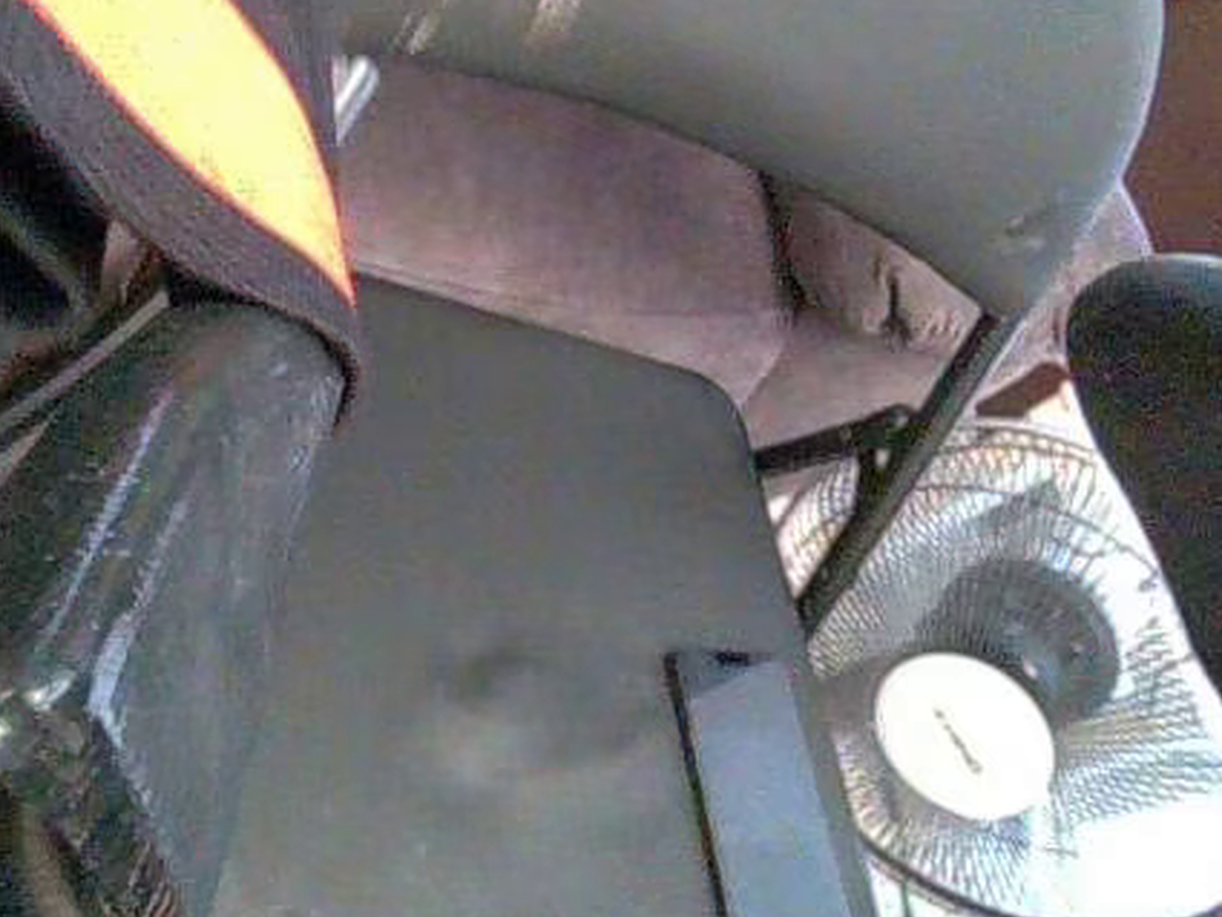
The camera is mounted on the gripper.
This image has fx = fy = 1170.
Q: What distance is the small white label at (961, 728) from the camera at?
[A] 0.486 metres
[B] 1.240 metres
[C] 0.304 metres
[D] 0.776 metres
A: [D] 0.776 metres
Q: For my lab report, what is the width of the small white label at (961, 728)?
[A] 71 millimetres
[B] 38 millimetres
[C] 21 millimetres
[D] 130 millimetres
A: [D] 130 millimetres
